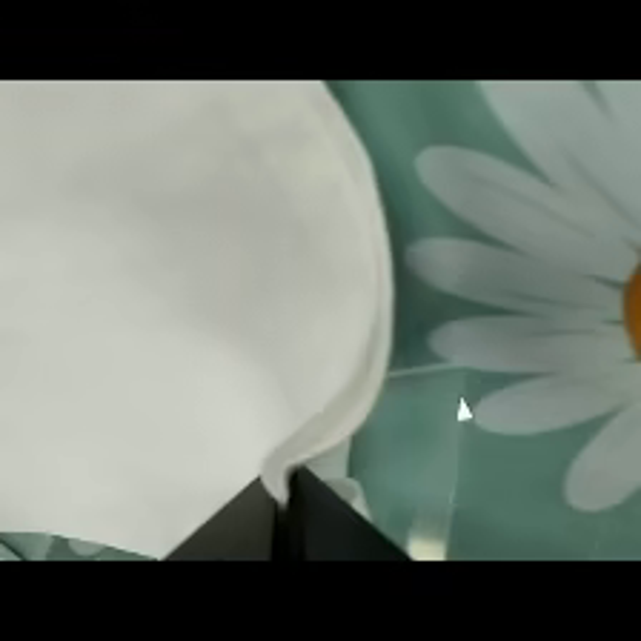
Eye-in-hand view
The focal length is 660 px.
distance camera to the point at column 545, row 316: 0.14 meters
the point at column 490, row 519 camera distance: 0.19 meters
the point at column 608, row 281 depth value: 0.13 meters
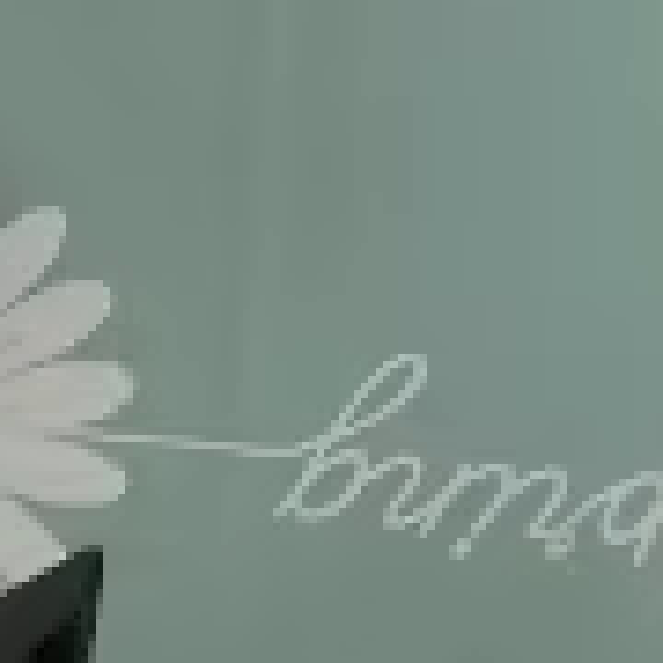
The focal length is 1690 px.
distance camera to the point at column 504, row 475: 0.36 meters
the point at column 600, row 261 camera distance: 0.35 meters
the point at column 114, row 55 depth value: 0.37 meters
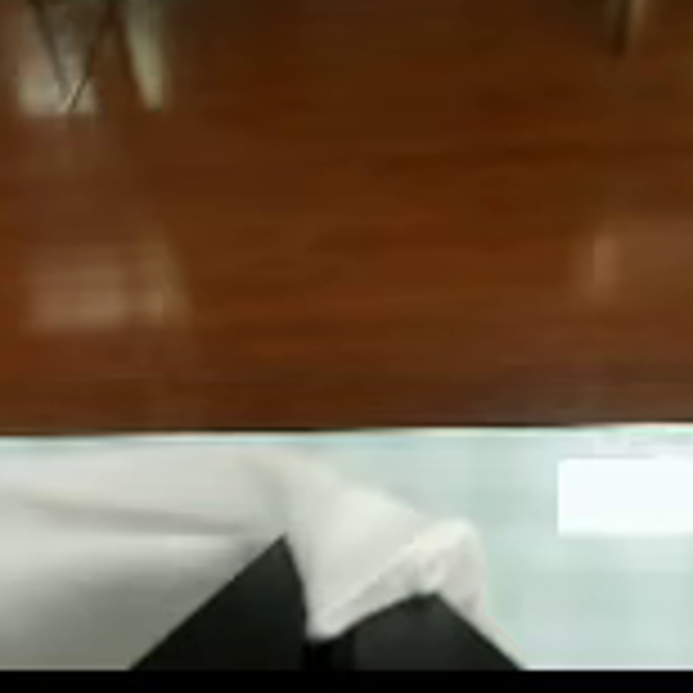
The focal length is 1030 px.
distance camera to the point at column 33, row 83: 1.23 meters
the point at column 294, row 29 camera distance: 1.25 meters
the point at column 528, row 177 depth value: 1.04 meters
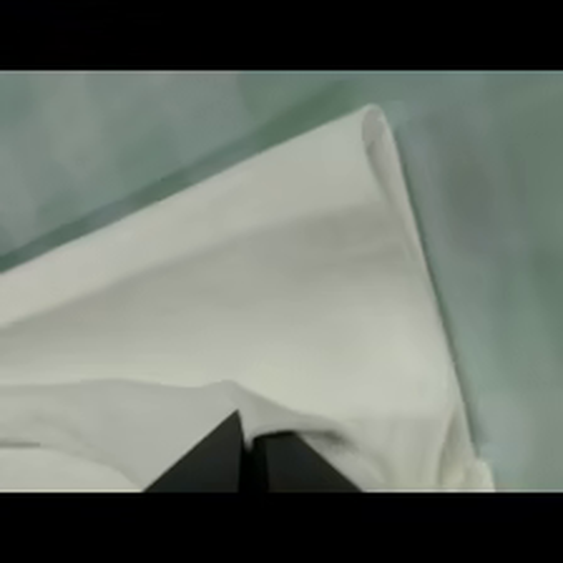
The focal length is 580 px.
distance camera to the point at column 270, row 373: 0.24 meters
the point at column 320, row 370 camera distance: 0.22 meters
the point at column 222, row 456 depth value: 0.15 meters
